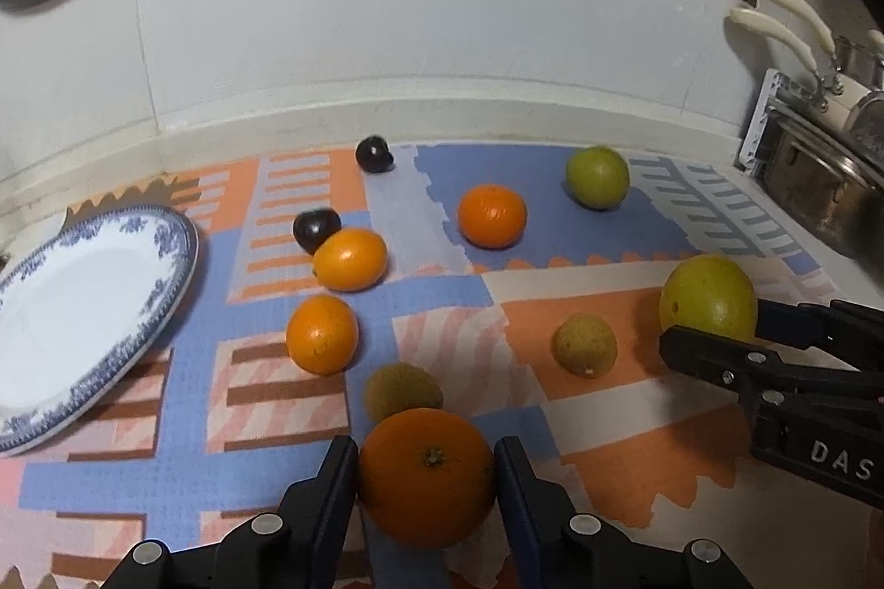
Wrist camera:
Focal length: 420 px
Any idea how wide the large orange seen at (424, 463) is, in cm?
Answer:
3.5
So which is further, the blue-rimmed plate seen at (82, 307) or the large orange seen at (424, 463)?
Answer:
blue-rimmed plate
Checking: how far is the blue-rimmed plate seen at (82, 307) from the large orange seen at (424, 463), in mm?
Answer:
239
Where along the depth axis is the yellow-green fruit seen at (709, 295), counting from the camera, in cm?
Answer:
14.2
